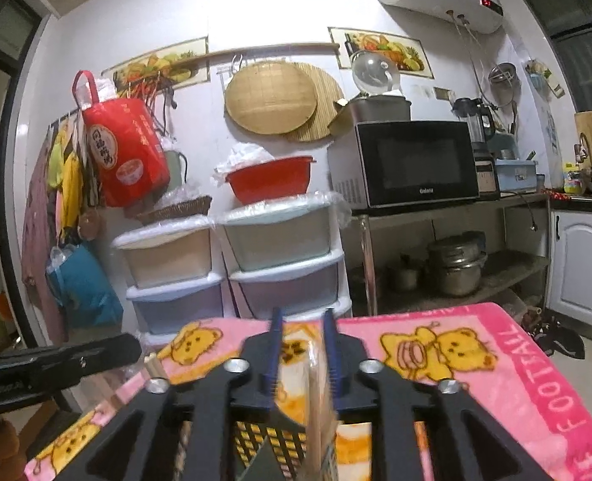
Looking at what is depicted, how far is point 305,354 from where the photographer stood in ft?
1.52

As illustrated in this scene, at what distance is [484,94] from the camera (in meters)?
1.14

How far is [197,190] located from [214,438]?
80.0 centimetres

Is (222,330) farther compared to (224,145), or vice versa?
(224,145)

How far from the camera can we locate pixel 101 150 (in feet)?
2.14

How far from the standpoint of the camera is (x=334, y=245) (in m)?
0.76

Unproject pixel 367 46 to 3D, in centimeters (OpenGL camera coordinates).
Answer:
(35.6, 101.2, -102.3)

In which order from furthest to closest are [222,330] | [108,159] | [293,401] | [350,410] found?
1. [108,159]
2. [222,330]
3. [293,401]
4. [350,410]

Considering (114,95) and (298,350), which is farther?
(114,95)

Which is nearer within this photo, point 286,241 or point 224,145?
point 286,241

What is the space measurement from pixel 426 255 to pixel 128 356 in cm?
122.8

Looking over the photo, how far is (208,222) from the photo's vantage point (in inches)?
27.65

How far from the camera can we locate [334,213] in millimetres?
745

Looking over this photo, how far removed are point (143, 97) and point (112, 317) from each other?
96.9 cm

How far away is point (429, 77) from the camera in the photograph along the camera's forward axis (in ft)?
3.57

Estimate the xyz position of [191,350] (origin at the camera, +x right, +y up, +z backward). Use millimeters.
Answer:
(-250, -256, -538)

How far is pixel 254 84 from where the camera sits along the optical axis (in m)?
0.94

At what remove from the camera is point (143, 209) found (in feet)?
2.97

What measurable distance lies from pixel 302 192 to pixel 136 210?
2.215ft

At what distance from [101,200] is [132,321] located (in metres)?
0.56

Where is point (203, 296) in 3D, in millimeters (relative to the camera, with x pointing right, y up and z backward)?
(-279, -164, -728)

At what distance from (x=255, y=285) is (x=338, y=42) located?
1197 mm

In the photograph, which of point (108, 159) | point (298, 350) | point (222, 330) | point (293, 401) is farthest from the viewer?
point (108, 159)
